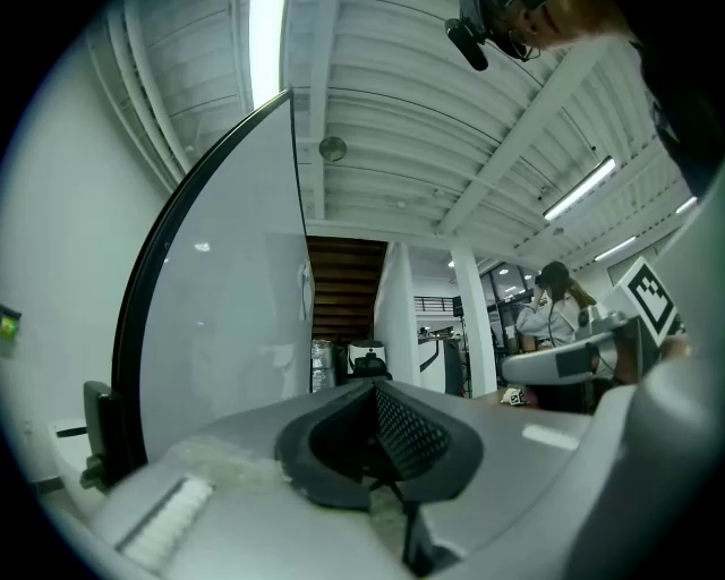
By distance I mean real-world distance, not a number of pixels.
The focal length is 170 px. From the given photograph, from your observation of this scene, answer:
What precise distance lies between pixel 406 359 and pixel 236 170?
7.029 ft

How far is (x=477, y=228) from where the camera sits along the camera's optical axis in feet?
7.528

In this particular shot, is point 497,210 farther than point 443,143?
Yes

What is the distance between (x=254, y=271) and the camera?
0.274 m

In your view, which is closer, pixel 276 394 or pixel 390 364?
pixel 276 394

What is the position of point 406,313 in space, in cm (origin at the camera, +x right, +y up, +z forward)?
(49.3, -27.6, 205.4)

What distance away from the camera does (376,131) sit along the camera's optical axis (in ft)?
3.886

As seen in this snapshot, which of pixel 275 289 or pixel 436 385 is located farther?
pixel 436 385

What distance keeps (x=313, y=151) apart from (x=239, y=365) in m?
1.622

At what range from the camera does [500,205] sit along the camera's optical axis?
70.82 inches

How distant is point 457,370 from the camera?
202.6 cm

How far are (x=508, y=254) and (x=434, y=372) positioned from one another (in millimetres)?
2378

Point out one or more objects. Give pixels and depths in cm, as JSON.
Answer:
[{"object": "board", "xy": [216, 340], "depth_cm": 16.6}]

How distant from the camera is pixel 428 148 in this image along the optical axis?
1312 mm

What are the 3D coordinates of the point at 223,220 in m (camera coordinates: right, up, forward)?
(-0.174, 0.087, 0.166)

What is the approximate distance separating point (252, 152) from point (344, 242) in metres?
2.239

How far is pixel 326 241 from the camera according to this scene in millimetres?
2313

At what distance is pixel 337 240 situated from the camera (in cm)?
235.8
